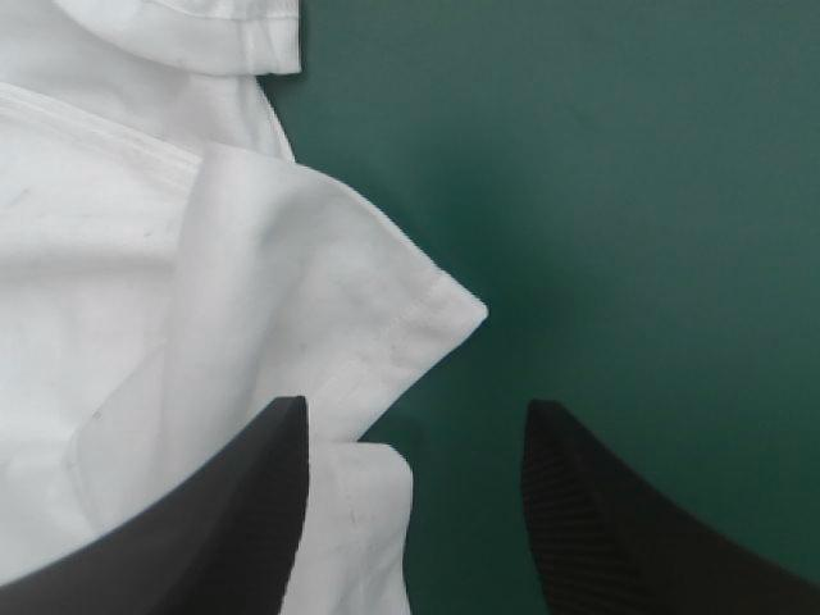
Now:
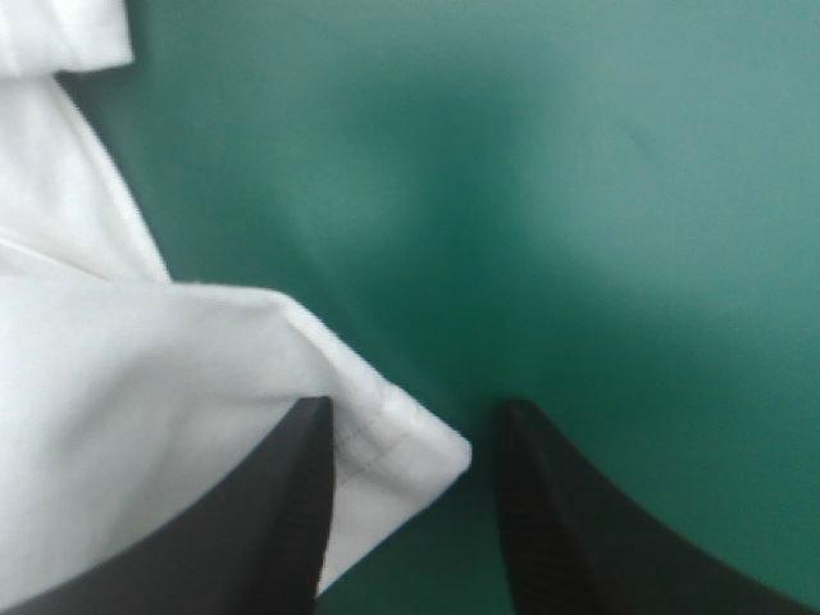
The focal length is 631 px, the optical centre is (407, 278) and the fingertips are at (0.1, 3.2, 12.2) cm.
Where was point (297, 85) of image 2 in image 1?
[390, 88]
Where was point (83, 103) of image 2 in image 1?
[270, 95]
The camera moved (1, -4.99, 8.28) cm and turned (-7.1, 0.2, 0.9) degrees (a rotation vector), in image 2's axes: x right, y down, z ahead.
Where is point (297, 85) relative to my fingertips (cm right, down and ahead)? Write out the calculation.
In image 1: (390, 88)
Lens distortion: small
Without the rotation = (390, 88) rotated by (7.1, -0.2, -0.9) degrees = (383, -1)
Shift in x = 383 − 297 = 86 px
Pixels from centre = 383 − 407 = -24 px
Depth = (focal length × move right − pixels from centre × move ahead) ÷ shift = (631 × 1 − (-24) × 8.28) ÷ 86 = (631 − (-198.72)) ÷ 86 = 829.72 ÷ 86 = 9.6 cm
Right of the camera = (x − centre x) × depth ÷ focal length = (297 − 407) × 9.6 ÷ 631 = -1.7 cm
Down from the camera = (y − centre y) × depth ÷ focal length = (85 − 278) × 9.6 ÷ 631 = -2.9 cm
Offset = (right, down, depth) − fingertips = (-1.7, -2.9, 9.6) − (0.1, 3.2, 12.2) = (-1.8, -6.1, -2.6) cm
Would closing now pinch that exact spot? no
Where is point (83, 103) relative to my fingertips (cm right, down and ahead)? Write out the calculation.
In image 1: (270, 95)
Lens distortion: small
Without the rotation = (270, 95) rotated by (7.1, -0.2, -0.9) degrees = (258, 9)
Shift in x = 258 − 83 = 175 px
Pixels from centre = 258 − 407 = -149 px
Depth = (focal length × move right − pixels from centre × move ahead) ÷ shift = (631 × 1 − (-149) × 8.28) ÷ 175 = (631 − (-1233.72)) ÷ 175 = 1864.72 ÷ 175 = 10.7 cm
Right of the camera = (x − centre x) × depth ÷ focal length = (83 − 407) × 10.7 ÷ 631 = -5.5 cm
Down from the camera = (y − centre y) × depth ÷ focal length = (103 − 278) × 10.7 ÷ 631 = -3.0 cm
Offset = (right, down, depth) − fingertips = (-5.5, -3.0, 10.7) − (0.1, 3.2, 12.2) = (-5.6, -6.2, -1.5) cm
Would closing now pinch that exact spot? no
